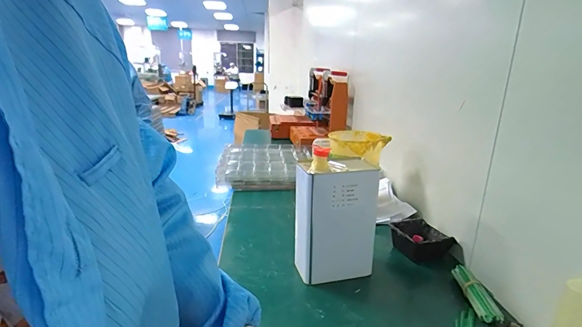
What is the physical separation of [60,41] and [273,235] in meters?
0.84

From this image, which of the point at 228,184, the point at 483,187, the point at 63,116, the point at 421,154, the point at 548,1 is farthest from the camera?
the point at 228,184

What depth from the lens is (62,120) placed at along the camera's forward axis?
18.7 cm

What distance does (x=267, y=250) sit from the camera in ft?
2.98

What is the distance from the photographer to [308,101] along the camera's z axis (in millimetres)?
2162

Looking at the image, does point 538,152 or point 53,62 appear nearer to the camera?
point 53,62

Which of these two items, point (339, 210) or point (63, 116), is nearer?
point (63, 116)

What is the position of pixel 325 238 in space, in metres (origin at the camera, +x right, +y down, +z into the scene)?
(0.076, 0.162, 0.729)

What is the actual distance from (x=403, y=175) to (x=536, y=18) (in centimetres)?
63.3

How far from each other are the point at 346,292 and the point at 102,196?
64.3 centimetres

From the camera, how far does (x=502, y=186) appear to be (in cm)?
86.5

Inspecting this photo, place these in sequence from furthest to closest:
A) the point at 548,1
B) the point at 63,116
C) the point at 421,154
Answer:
1. the point at 421,154
2. the point at 548,1
3. the point at 63,116

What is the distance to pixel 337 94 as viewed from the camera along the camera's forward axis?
5.845ft

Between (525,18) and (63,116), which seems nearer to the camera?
(63,116)

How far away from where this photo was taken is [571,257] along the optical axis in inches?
28.75

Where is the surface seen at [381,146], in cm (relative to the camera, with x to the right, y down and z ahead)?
(28.2, -5.2, 103.9)

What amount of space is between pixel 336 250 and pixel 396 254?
0.23 meters

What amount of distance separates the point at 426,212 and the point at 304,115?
117.7 cm

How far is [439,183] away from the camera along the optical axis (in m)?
1.05

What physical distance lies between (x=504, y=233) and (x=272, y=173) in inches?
30.40

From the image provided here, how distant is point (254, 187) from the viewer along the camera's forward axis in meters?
1.32

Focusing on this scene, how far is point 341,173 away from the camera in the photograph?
2.249ft

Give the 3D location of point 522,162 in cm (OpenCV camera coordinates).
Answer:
(54.9, -0.3, 79.6)
